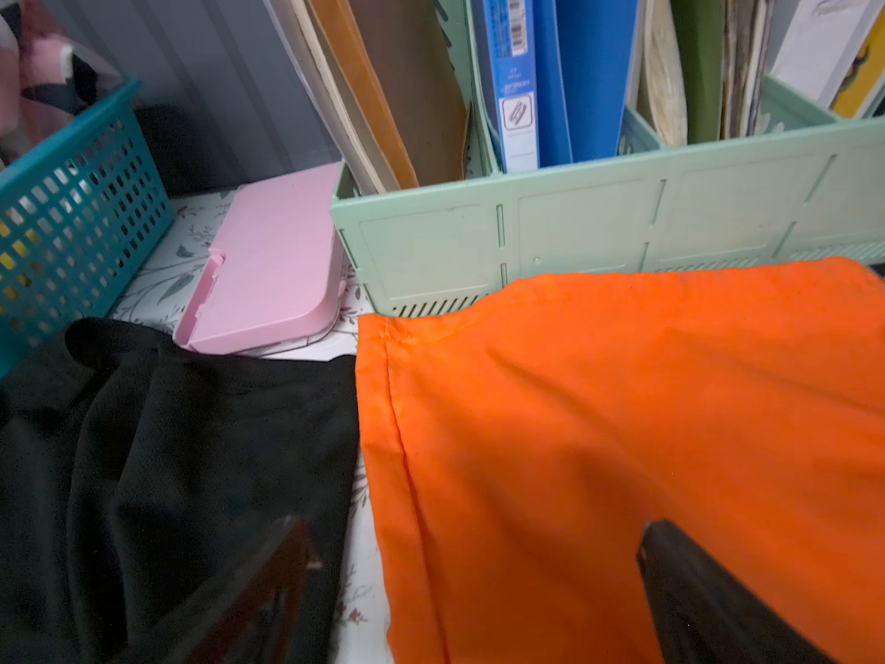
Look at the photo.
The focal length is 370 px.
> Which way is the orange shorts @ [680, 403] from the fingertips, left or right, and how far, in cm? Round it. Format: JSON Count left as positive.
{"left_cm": -10}
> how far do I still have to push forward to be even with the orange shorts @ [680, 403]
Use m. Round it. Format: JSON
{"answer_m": 0.09}
